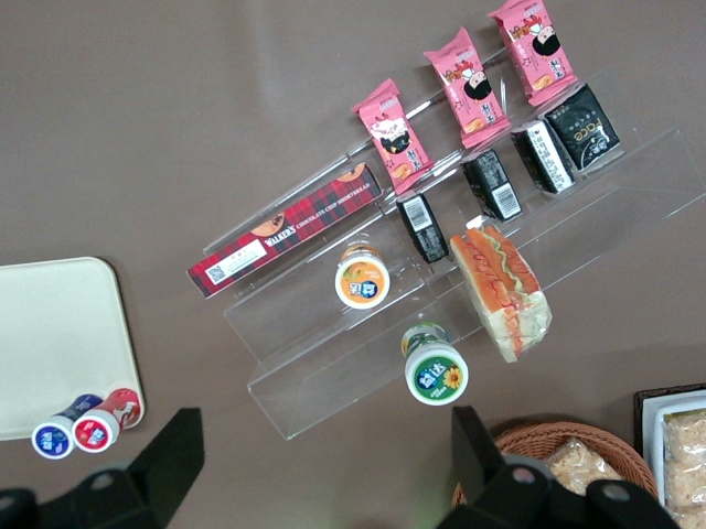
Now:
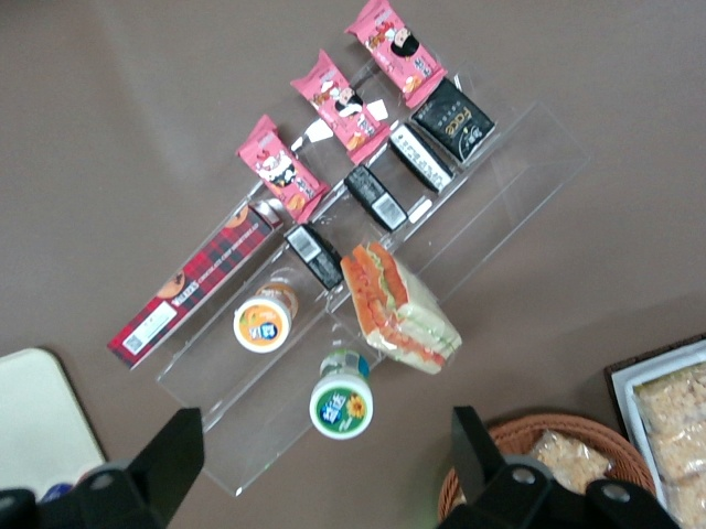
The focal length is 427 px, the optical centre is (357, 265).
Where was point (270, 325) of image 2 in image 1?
[372, 284]
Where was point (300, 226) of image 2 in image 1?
[418, 196]
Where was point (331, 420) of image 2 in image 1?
[426, 385]
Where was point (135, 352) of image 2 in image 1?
[215, 282]
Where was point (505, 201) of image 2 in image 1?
[588, 215]
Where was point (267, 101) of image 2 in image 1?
[386, 65]
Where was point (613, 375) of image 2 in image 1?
[645, 400]
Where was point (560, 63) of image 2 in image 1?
[677, 95]
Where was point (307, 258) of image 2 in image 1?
[416, 228]
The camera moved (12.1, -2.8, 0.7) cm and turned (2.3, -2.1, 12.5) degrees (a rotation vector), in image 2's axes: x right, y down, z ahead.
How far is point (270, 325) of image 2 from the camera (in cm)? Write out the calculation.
Match in image 1: (372, 284)
Lens distortion: small
With the camera's turn undone = (372, 284) rotated by (-2.3, 2.1, -12.5) degrees = (393, 296)
Disparity in x = 393 - 270 = 123 px
Pixels from centre = 393 - 357 = 36 px
Depth = (focal length * move right - pixels from centre * move ahead) / disparity = (427 * 12.1 - 36 * 0.7) / 123 = (5166.7 - 25.2) / 123 = 5141.5 / 123 = 41.8 cm
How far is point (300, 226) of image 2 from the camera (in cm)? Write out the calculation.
Match in image 1: (418, 196)
Lens distortion: small
With the camera's turn undone = (418, 196) rotated by (-2.3, 2.1, -12.5) degrees = (419, 200)
Disparity in x = 419 - 300 = 119 px
Pixels from centre = 419 - 357 = 62 px
Depth = (focal length * move right - pixels from centre * move ahead) / disparity = (427 * 12.1 - 62 * 0.7) / 119 = (5166.7 - 43.4) / 119 = 5123.3 / 119 = 43.1 cm
